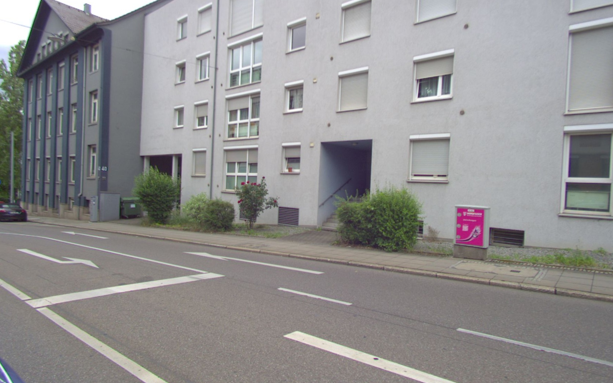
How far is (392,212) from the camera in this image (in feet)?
34.4

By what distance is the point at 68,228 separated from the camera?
2121cm

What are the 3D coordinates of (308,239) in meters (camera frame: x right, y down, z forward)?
(0.08, 1.71, 13.34)

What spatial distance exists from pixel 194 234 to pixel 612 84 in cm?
1494

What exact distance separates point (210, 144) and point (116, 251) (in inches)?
427

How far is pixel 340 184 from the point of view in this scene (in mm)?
16899

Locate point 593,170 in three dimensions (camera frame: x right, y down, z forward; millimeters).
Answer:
(7716, -548, 10124)

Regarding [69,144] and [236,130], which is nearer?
[236,130]

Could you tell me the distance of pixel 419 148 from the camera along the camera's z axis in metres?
13.1

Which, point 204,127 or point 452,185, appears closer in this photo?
point 452,185

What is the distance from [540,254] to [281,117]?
1147 cm

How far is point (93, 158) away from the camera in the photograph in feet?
87.6

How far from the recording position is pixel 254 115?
1883 cm

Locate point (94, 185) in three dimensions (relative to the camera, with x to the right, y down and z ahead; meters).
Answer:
(-14.56, -0.39, 24.65)

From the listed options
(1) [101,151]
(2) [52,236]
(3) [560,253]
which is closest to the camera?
(3) [560,253]

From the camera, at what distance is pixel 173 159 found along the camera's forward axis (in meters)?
23.3

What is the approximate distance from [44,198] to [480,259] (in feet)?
117

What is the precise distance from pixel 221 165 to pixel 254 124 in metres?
3.00

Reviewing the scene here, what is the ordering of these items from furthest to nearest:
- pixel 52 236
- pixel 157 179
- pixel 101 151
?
pixel 101 151 → pixel 157 179 → pixel 52 236

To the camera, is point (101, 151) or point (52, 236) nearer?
point (52, 236)

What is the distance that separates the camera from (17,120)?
1734 inches

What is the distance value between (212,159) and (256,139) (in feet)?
12.1

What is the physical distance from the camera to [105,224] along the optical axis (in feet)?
73.0
